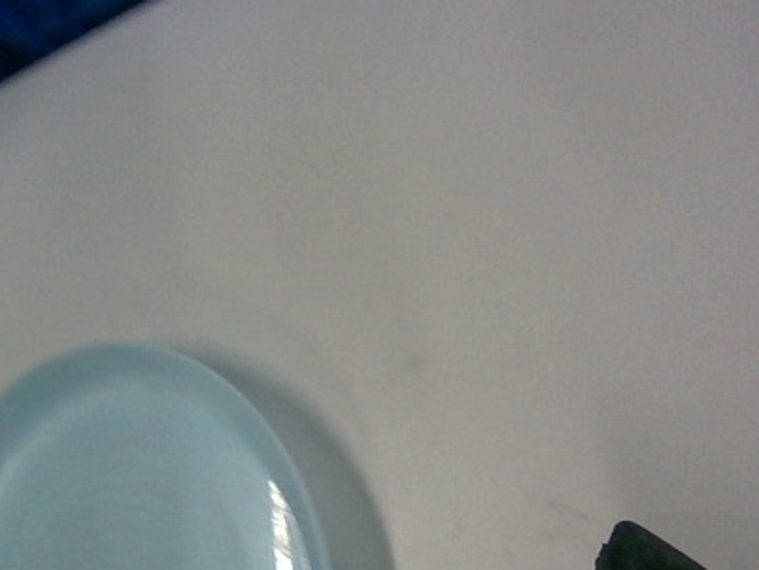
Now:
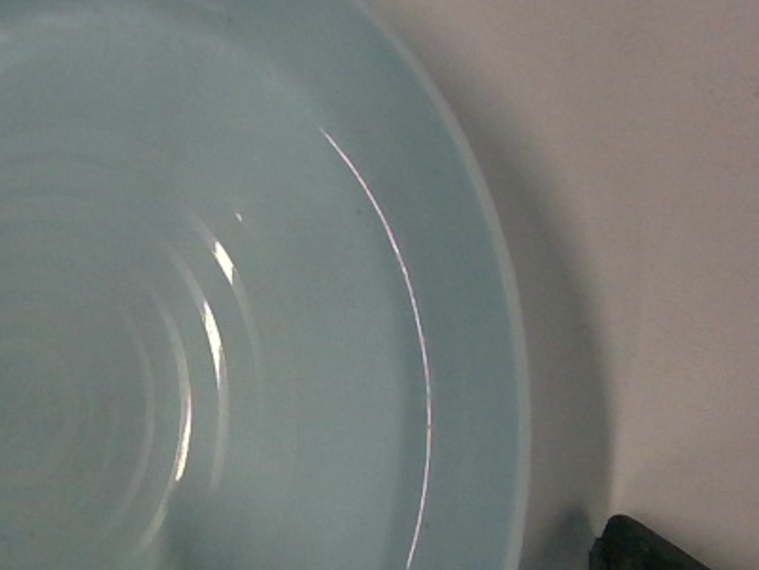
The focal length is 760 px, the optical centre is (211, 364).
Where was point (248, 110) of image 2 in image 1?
[206, 437]
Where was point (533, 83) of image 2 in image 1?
[327, 401]
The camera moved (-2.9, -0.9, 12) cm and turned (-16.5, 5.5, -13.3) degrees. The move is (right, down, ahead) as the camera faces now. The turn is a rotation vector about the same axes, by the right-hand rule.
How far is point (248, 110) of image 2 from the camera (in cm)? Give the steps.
Match in image 1: (206, 437)
Lens distortion: small
Without the rotation = (206, 437) rotated by (16.5, -5.5, 13.3) degrees = (141, 206)
Parallax in x = 141 - 248 = -107 px
Pixels from centre = 141 - 211 = -70 px
Depth = (focal length * move right - pixels from centre * move ahead) / parallax = (760 * (-2.9) - (-70) * 12) / (-107) = (-2204 - (-840)) / (-107) = -1364 / (-107) = 12.7 cm
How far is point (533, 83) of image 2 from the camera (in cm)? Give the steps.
Match in image 1: (327, 401)
Lens distortion: small
Without the rotation = (327, 401) rotated by (16.5, -5.5, 13.3) degrees = (269, 199)
Parallax in x = 269 - 533 = -264 px
Pixels from centre = 269 - 211 = 58 px
Depth = (focal length * move right - pixels from centre * move ahead) / parallax = (760 * (-2.9) - 58 * 12) / (-264) = (-2204 - 696) / (-264) = -2900 / (-264) = 11.0 cm
